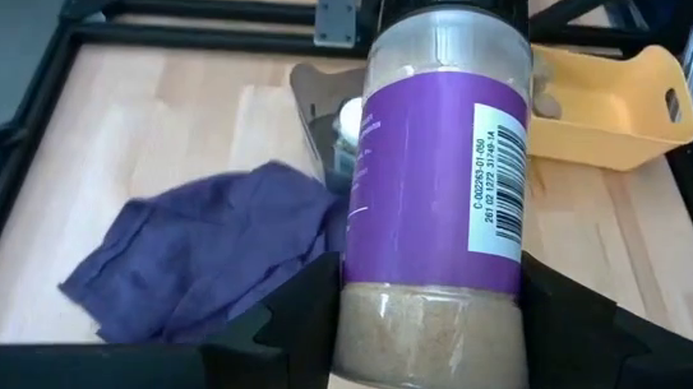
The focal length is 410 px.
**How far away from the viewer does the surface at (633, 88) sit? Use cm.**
about 48.5 cm

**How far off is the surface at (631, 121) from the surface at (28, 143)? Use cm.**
about 67.3 cm

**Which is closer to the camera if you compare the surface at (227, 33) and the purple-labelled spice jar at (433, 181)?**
the purple-labelled spice jar at (433, 181)

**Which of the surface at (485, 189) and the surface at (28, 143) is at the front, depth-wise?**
the surface at (485, 189)

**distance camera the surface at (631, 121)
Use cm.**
about 48.6 cm

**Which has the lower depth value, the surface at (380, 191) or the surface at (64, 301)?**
the surface at (380, 191)

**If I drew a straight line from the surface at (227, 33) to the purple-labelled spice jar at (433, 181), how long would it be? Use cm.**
about 49.7 cm

